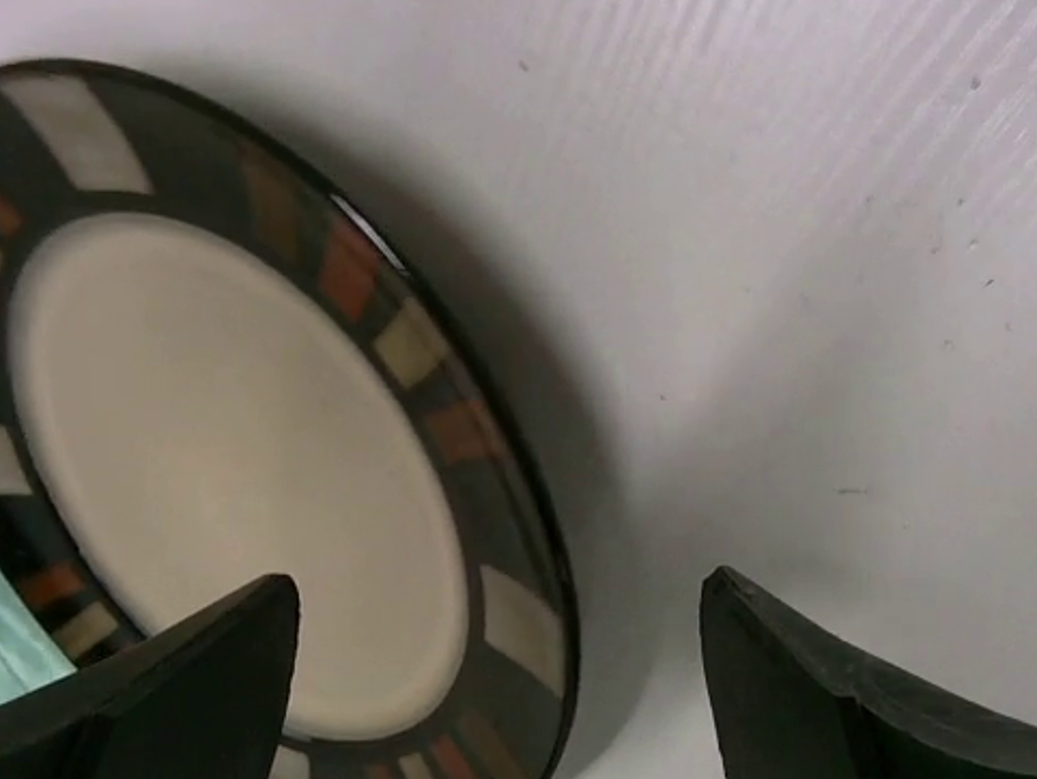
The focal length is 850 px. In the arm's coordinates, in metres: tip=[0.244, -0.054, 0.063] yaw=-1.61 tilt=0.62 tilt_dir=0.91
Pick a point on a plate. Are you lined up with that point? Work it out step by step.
Plate: at (190, 384)
Spot straight below the gripper: (551, 529)
Offset right in the picture ≈ -0.116 m
Offset up in the picture ≈ 0.001 m
Picture right, in the arm's axes = (cos(yaw), sin(yaw)) = (cos(-1.61), sin(-1.61)) = (-0.039, -0.999)
Picture up, in the arm's axes = (-sin(yaw), cos(yaw)) = (0.999, -0.039)
Move = offset right × picture right + offset up × picture up = -0.116 × (-0.039, -0.999) + 0.001 × (0.999, -0.039) = (0.006, 0.116) m
Goal = tip + move = (0.244, -0.054) + (0.006, 0.116) = (0.250, 0.062) m
Length of the move = √(0.006² + 0.116²) = 0.116 m
Lined up (within 0.02 m)? 0.116 ≥ 0.02, so no
